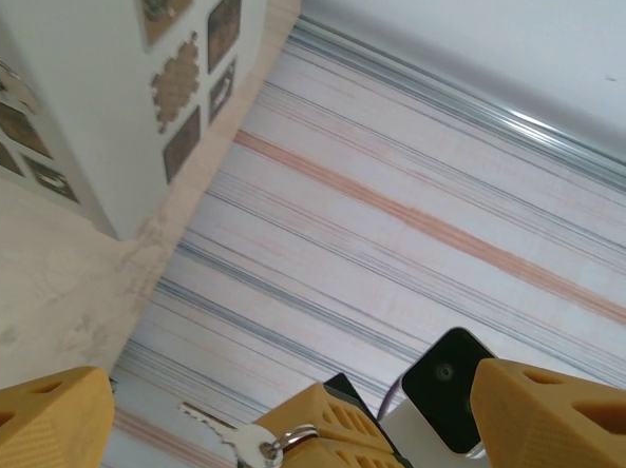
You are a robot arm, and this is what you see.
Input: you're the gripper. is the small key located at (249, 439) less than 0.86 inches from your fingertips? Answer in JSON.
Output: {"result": false}
